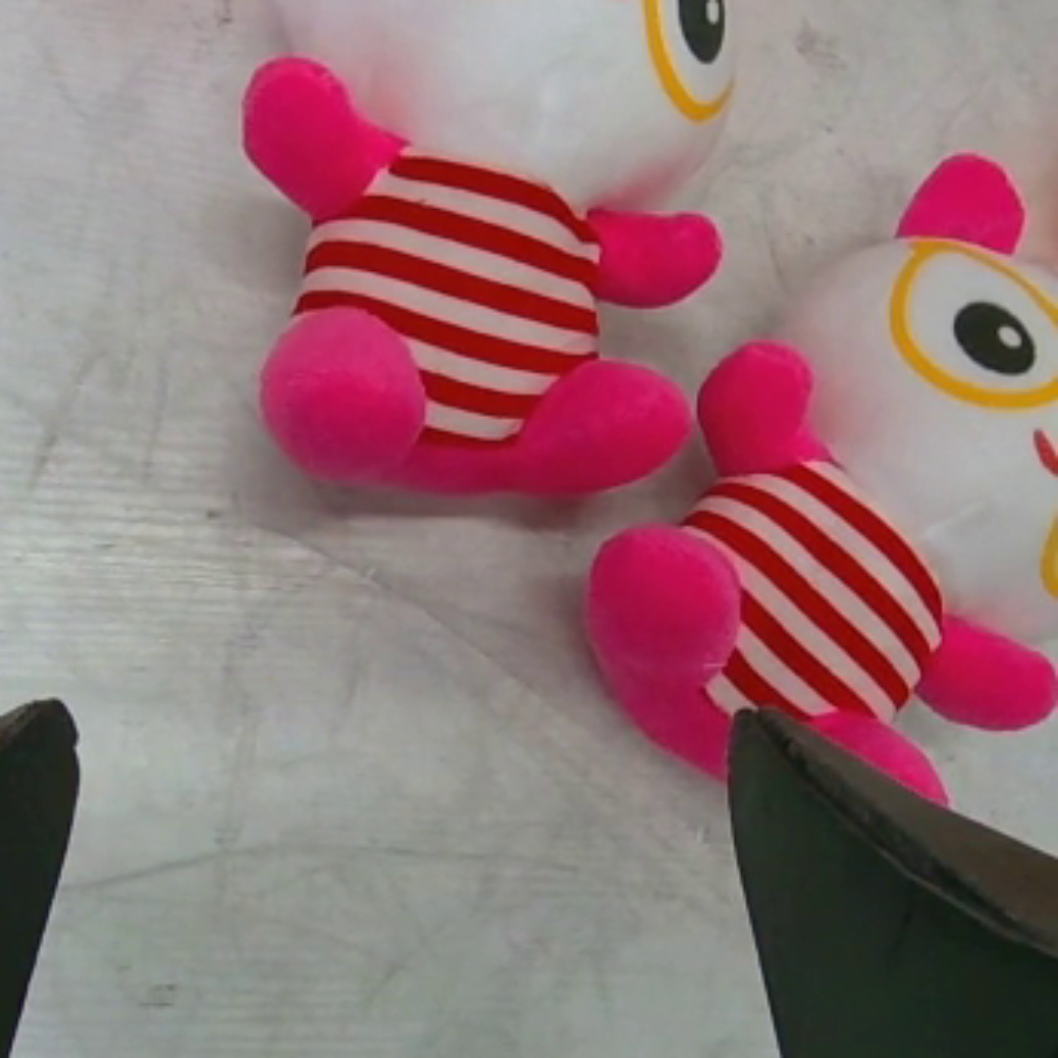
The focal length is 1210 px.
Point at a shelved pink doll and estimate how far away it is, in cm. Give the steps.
Position in the image: (937, 493)
Endpoints: (734, 352), (1052, 708)
Size in pixels = √((1052 - 734)² + (708 - 352)²) = 477 px
Actual size ≈ 12.8 cm
Distance = focal length × actual size / size in pixels = 1210 × 12.8 / 477 = 32.5 cm
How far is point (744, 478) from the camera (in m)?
0.319
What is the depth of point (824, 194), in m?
0.390
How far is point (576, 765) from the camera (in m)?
0.353
